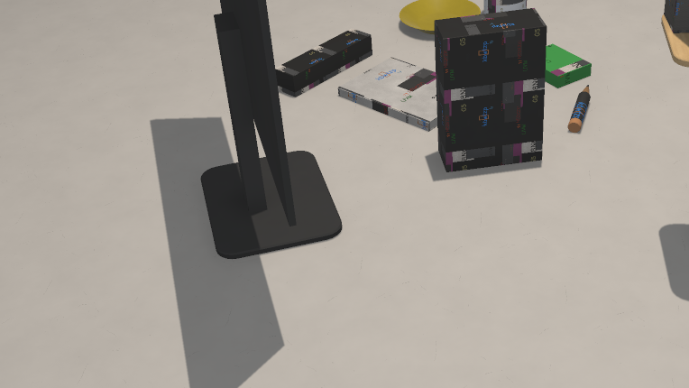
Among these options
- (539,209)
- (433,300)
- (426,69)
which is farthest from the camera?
(426,69)

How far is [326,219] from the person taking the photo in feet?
4.261

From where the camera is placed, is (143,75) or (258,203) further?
(143,75)

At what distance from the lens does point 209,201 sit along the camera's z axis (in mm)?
1357

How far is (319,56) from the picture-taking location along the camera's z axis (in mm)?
1633

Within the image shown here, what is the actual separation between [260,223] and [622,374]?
0.509 m

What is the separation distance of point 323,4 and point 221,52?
731mm

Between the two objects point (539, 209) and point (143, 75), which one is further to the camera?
point (143, 75)

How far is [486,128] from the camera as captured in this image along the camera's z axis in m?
1.352

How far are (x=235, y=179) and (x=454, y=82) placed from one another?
34.3cm

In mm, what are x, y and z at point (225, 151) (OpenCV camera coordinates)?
(-182, -65, 1484)

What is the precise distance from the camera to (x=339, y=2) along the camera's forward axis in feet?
6.274

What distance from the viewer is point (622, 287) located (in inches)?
45.48

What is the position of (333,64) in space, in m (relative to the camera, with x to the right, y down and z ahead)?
(-0.019, -0.219, 1.643)

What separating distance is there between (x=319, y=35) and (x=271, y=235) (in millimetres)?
623

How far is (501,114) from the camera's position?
1.341 meters

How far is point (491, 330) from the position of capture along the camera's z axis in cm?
111.3
